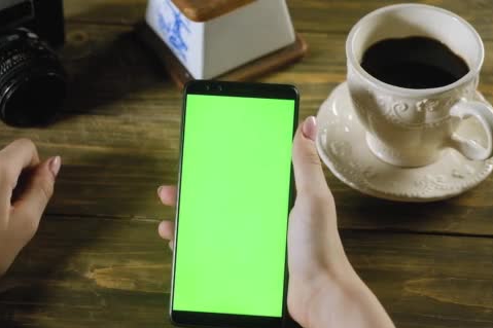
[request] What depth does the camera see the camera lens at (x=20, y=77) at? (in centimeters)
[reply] 80.1 cm
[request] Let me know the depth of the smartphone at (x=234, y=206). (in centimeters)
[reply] 75.8 cm
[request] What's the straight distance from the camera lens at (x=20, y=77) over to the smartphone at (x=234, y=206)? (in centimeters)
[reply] 18.6 cm
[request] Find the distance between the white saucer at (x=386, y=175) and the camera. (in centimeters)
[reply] 80.2 cm
